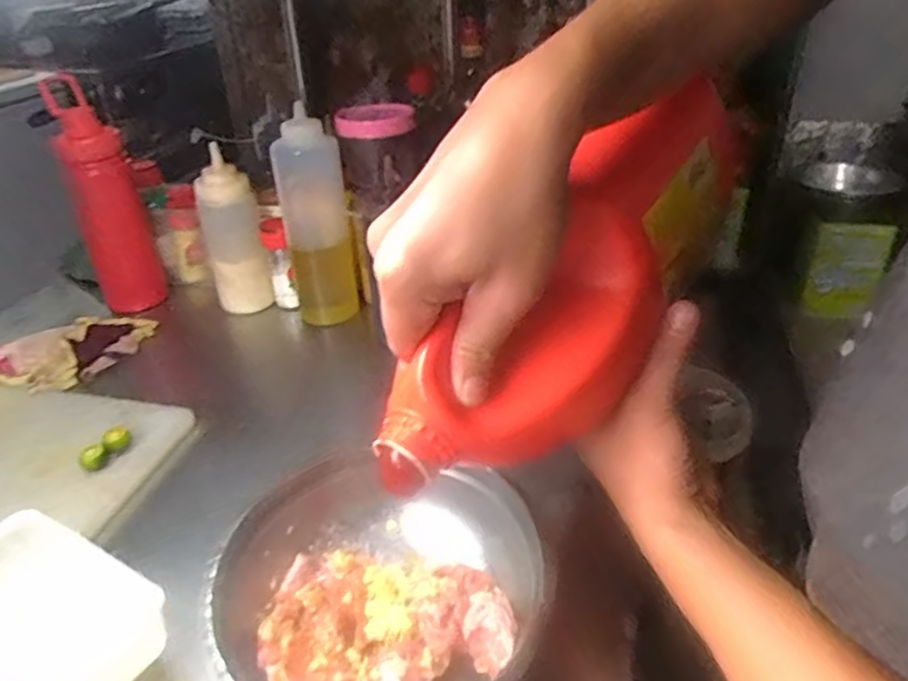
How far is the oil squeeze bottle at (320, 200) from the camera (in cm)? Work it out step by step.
Edge pixels: (295, 101), (340, 323)
Real size ≈ 25.9 cm
Size in pixels = √((340 - 295)² + (323 - 101)²) = 227 px
Focal length ≈ 660 px
Distance from the camera = focal length · real size / size in pixels = 660 · 25.9 / 227 = 75.3 cm
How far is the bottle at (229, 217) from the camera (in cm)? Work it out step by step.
Edge pixels: (214, 141), (249, 314)
Real size ≈ 21.1 cm
Size in pixels = √((249 - 214)² + (314 - 141)²) = 177 px
Distance from the camera = focal length · real size / size in pixels = 660 · 21.1 / 177 = 78.7 cm
